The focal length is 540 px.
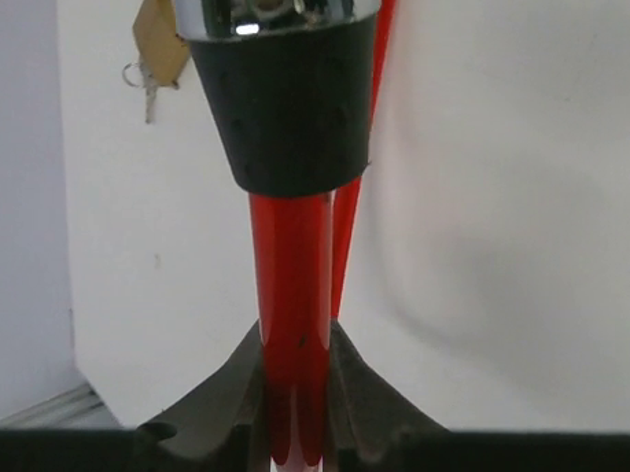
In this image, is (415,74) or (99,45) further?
(99,45)

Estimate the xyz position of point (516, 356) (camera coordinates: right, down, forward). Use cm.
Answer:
(9.7, 5.8, 25.5)

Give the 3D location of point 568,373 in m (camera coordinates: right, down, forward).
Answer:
(0.115, 0.063, 0.239)

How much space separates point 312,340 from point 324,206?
27mm

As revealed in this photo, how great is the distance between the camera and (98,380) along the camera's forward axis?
693 mm

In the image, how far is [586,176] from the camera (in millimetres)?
217

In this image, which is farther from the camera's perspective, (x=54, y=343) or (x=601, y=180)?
(x=54, y=343)

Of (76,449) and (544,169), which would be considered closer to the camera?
(76,449)

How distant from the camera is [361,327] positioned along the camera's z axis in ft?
1.069

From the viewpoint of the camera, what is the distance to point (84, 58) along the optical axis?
1.686 ft

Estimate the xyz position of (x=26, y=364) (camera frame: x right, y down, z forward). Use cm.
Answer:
(-37.6, 16.7, 68.1)

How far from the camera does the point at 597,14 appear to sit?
0.203 meters

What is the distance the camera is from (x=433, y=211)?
272mm

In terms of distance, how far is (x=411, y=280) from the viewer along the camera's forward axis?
0.291 meters

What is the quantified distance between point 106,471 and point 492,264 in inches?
9.57

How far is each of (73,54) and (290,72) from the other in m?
0.546

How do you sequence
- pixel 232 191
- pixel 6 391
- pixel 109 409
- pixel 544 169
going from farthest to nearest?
pixel 109 409 → pixel 6 391 → pixel 232 191 → pixel 544 169

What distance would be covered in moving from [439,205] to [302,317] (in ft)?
0.635

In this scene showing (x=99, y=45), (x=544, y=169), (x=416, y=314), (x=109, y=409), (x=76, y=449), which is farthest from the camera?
(x=109, y=409)

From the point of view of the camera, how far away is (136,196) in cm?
49.9

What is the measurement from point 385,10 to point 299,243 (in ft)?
0.721

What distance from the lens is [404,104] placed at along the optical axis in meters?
0.271

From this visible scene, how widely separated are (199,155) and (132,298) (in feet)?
0.717
